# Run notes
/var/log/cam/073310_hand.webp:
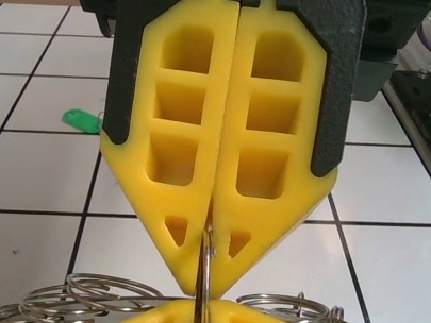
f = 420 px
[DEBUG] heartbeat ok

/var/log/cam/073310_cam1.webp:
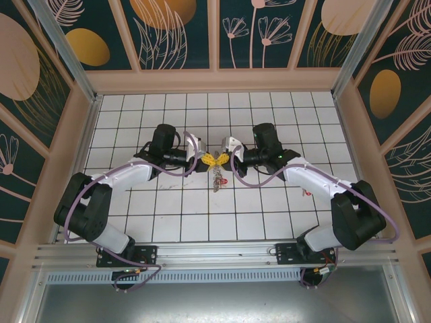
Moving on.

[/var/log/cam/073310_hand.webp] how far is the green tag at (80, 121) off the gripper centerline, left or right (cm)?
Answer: Left by 11.7 cm
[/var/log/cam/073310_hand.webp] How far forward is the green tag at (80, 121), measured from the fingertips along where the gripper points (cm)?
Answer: About 31.7 cm
